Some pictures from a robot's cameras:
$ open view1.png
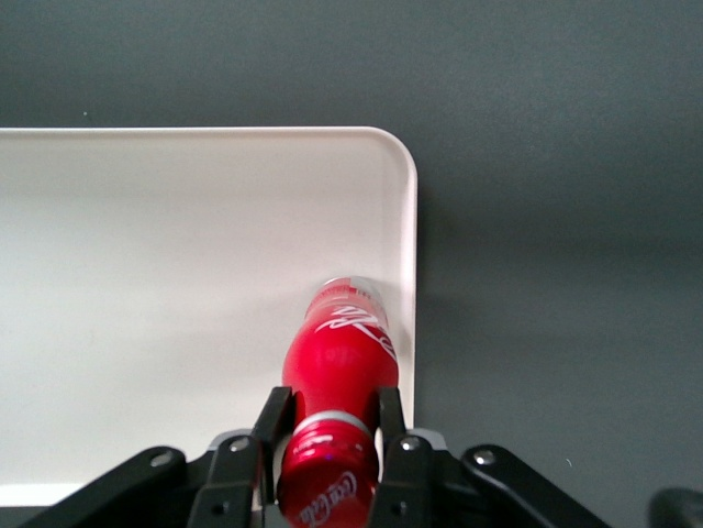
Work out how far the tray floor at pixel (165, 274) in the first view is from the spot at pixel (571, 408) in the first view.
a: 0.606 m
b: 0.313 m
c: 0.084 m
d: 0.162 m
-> b
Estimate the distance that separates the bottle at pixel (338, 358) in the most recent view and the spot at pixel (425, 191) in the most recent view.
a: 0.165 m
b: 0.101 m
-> a
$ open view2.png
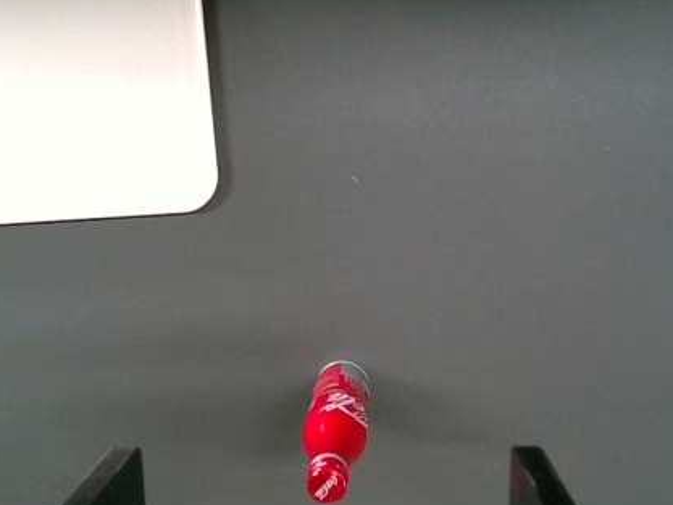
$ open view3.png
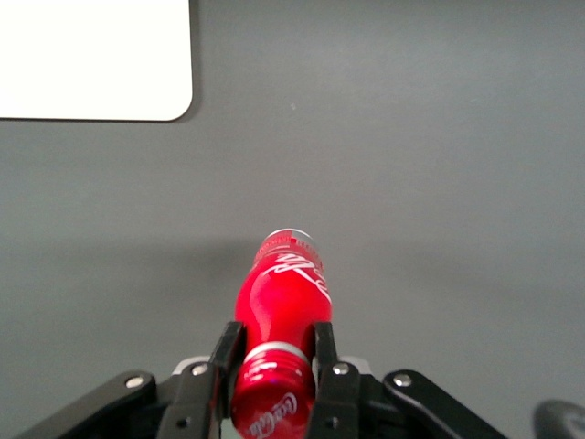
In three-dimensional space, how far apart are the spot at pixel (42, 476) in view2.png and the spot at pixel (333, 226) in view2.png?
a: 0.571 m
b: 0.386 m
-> b
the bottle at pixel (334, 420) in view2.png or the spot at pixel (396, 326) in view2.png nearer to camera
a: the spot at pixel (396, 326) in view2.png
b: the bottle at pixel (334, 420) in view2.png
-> b
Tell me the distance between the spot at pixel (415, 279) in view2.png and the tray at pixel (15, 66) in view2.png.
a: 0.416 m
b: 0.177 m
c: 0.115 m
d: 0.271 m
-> a
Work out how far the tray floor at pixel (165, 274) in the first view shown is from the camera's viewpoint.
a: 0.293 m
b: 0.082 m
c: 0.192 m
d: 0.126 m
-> a
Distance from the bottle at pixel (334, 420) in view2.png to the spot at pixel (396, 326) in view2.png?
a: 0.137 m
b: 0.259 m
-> a
